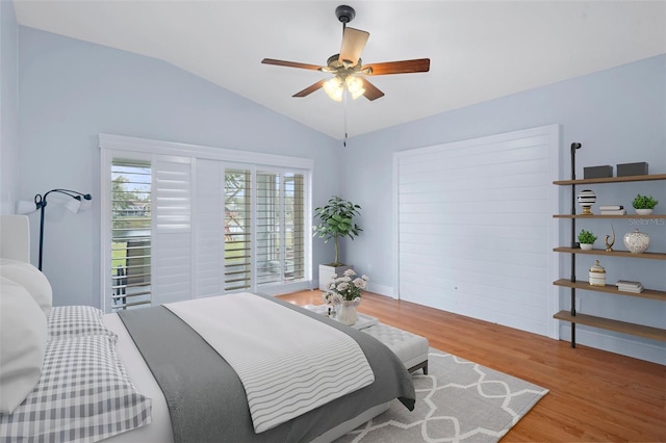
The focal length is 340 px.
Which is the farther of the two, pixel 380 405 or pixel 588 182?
pixel 588 182

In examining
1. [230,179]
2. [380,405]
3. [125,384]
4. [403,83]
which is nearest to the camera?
[125,384]

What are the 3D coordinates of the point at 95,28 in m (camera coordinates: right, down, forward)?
(-2.48, -2.01, 3.52)

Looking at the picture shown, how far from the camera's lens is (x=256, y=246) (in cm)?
508

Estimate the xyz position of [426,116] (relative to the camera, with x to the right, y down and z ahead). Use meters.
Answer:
(1.29, -1.45, 4.69)

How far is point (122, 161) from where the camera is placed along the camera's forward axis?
397 centimetres

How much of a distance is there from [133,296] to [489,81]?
475cm

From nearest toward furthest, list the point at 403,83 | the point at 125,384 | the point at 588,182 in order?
the point at 125,384, the point at 588,182, the point at 403,83

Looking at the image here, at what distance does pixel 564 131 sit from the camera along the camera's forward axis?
3.45 m

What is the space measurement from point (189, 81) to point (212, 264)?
2.45m

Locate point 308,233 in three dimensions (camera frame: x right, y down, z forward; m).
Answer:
(-0.41, 0.20, 5.72)

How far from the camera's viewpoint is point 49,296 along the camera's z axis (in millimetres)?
1942

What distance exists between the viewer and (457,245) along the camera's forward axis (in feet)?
14.4

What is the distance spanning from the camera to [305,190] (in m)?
5.72

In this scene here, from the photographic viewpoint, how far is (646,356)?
9.82ft

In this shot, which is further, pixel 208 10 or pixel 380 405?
pixel 208 10

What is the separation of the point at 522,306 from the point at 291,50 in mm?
3758

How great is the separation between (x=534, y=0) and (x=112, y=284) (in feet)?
16.1

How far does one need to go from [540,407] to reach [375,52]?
10.8 feet

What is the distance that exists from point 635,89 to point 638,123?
0.30 meters

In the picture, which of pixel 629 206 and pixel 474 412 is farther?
pixel 629 206

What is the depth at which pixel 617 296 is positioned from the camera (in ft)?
10.3

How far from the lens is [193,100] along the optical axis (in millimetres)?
4465
